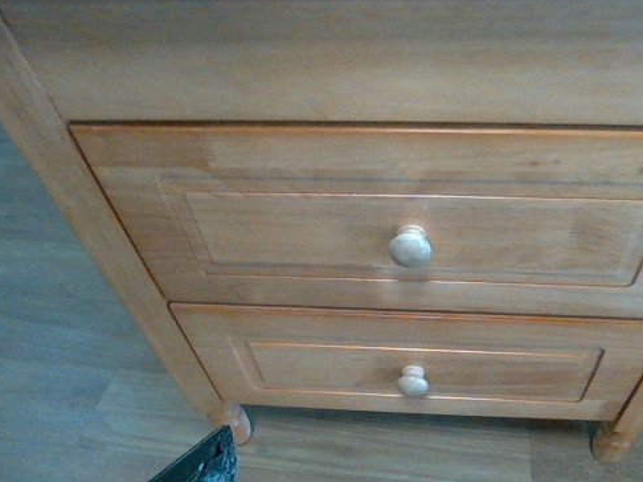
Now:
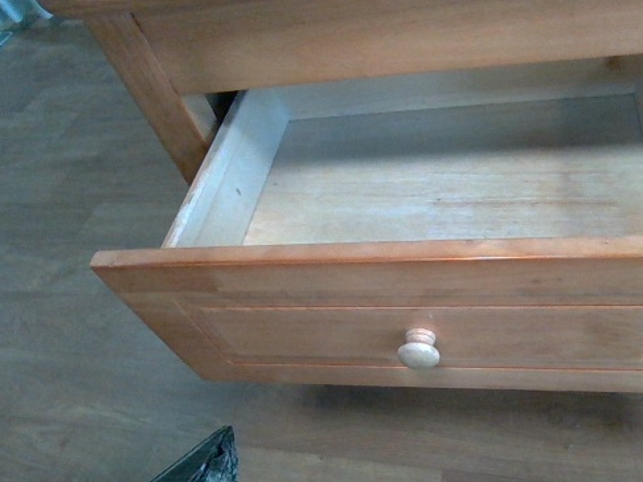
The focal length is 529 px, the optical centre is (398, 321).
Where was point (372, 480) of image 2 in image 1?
out of view
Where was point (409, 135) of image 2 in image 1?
hidden
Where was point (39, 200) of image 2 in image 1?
out of view
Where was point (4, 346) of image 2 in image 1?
out of view
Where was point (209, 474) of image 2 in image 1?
on the gripper
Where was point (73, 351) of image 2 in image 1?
out of view
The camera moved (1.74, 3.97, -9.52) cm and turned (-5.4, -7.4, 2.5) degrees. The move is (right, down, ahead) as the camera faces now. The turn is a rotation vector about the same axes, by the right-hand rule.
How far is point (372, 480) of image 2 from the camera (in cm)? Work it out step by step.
Same point in image 1: out of view, so can't triangulate
Estimated depth ≈ 61.6 cm
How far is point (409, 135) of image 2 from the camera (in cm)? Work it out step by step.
Same point in image 1: hidden, so can't triangulate
Estimated depth ≈ 47.7 cm
